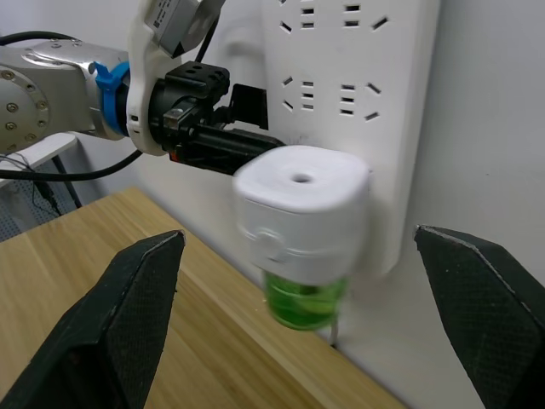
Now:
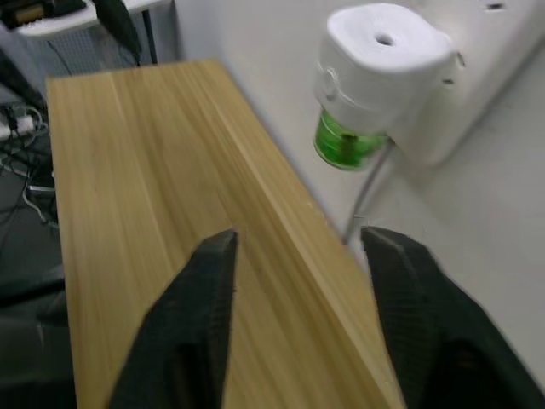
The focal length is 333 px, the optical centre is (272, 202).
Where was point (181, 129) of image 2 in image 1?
hidden
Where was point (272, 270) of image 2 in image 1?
[250, 388]
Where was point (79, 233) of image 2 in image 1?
out of view
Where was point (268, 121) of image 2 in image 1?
[200, 230]
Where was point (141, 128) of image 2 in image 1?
[72, 281]
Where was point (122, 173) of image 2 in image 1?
hidden
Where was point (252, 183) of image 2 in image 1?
[202, 300]
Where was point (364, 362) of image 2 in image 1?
out of view
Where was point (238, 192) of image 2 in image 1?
[190, 315]
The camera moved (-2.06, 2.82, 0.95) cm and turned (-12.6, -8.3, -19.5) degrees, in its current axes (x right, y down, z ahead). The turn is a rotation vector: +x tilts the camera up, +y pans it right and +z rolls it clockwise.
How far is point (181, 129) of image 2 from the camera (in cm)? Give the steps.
Same point in image 1: hidden, so can't triangulate
Depth by eye ~ 49.1 cm
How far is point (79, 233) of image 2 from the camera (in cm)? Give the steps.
Same point in image 1: out of view, so can't triangulate
Depth by eye ~ 36.1 cm
